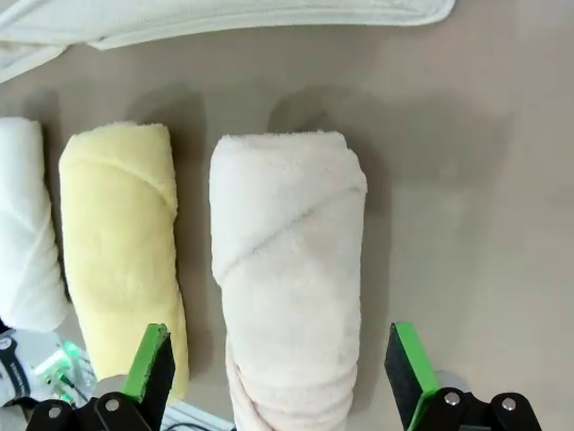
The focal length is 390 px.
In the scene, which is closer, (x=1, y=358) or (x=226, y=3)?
(x=226, y=3)

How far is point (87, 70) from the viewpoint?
0.937 ft

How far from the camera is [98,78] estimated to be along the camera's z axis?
0.281 m

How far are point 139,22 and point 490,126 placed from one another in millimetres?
202

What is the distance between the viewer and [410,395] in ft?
0.355

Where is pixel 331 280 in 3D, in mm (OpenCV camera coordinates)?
(20, 29, 173)

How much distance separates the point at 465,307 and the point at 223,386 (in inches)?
8.04

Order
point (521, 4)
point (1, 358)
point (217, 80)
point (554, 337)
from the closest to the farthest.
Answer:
point (521, 4), point (554, 337), point (217, 80), point (1, 358)

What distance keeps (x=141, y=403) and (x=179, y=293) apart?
184 mm

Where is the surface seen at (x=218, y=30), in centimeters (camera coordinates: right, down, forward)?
(-4.4, -11.9, 22.7)

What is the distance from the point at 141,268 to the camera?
23.4cm

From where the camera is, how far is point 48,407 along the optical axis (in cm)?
8.6

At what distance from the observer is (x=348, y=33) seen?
19.6cm

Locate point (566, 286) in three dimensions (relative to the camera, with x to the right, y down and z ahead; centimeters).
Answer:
(15.6, 3.8, 17.4)

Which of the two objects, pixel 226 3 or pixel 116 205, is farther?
pixel 116 205

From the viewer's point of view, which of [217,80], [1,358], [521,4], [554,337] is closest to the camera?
[521,4]

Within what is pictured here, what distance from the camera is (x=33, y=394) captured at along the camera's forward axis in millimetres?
609

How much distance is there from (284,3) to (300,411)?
0.214 meters

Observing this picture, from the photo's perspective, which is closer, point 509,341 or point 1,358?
point 509,341

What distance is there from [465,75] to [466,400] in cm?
15.5

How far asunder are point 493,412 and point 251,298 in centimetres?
11.7

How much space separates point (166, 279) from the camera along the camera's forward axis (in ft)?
0.832

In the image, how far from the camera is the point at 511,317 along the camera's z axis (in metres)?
0.191
